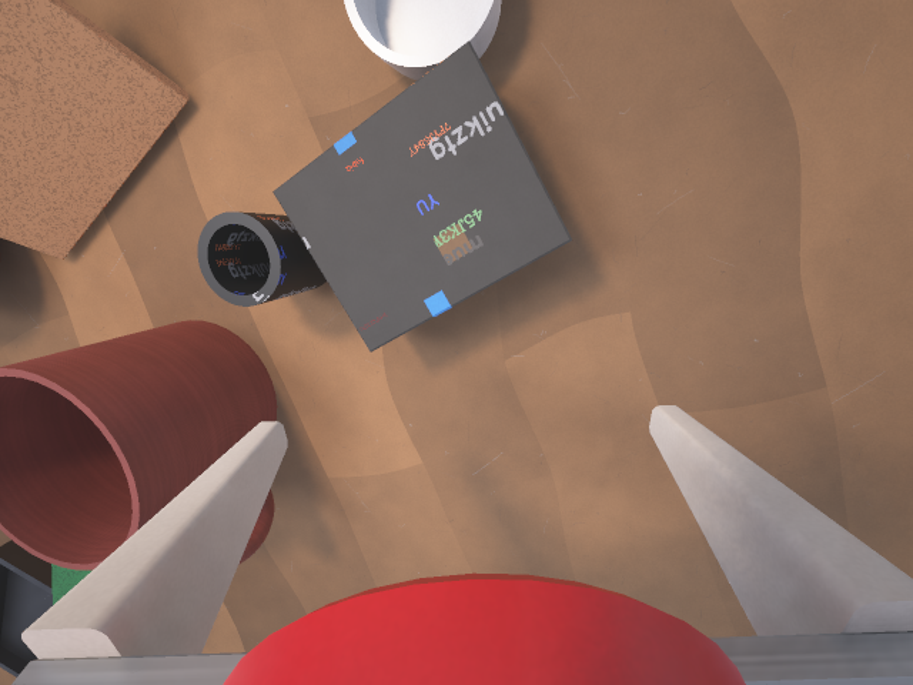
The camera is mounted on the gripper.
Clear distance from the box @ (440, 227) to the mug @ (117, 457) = 7.9 cm
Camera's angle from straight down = 19°
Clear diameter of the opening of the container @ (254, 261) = 2.7 cm
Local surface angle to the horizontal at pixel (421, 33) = 0°
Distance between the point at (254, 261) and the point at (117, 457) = 13.2 cm
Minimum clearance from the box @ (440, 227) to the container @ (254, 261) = 0.6 cm
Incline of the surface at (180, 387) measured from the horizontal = 90°
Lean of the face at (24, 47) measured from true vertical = 39°
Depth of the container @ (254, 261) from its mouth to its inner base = 4.2 cm
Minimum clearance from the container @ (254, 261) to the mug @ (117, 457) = 4.3 cm
